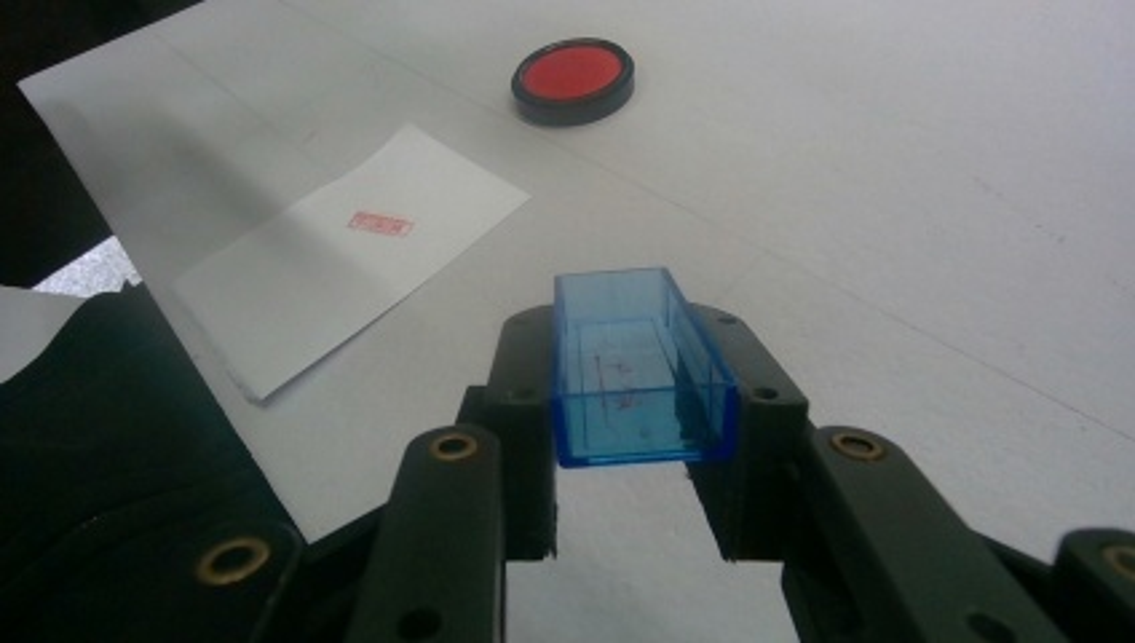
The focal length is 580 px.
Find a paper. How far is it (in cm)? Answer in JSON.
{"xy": [309, 277], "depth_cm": 27.3}
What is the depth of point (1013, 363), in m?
0.19
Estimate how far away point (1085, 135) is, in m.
0.25
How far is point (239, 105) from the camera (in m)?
0.39
